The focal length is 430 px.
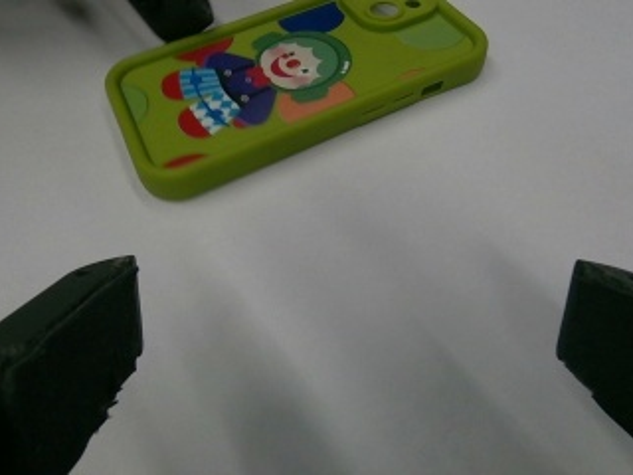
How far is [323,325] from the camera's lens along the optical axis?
0.428ft

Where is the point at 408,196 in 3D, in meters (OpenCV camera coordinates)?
(0.033, -0.014, 0.154)

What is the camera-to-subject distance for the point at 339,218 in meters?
0.15

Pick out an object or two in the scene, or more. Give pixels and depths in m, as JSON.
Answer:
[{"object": "case", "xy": [291, 90], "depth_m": 0.172}]

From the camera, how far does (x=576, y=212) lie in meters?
0.15

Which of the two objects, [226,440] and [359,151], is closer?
[226,440]

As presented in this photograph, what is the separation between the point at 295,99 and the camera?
6.67 inches

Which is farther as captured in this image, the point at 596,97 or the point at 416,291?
the point at 596,97

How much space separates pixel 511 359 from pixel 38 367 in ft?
0.38

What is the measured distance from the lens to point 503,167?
0.16 meters

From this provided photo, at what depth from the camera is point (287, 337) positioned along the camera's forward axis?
129 mm

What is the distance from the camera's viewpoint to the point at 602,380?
0.255ft

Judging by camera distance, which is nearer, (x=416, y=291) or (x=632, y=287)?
(x=632, y=287)

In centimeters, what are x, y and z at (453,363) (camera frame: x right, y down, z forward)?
(3.9, 3.6, 12.3)

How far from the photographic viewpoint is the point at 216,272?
0.14 m

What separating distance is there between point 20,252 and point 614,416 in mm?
174

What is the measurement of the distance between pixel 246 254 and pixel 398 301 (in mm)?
52

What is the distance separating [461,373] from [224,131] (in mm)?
117
